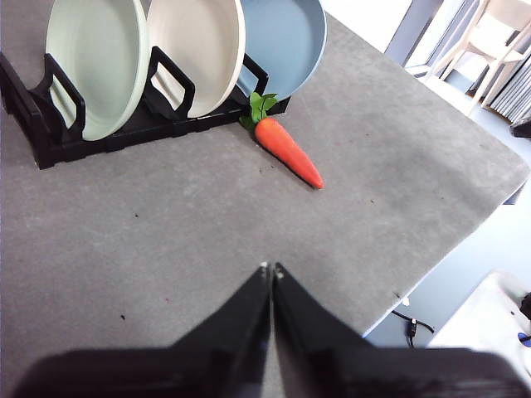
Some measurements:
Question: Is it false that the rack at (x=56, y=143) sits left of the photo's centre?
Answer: no

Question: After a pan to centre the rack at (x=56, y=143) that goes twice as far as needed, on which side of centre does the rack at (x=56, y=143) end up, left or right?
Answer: right

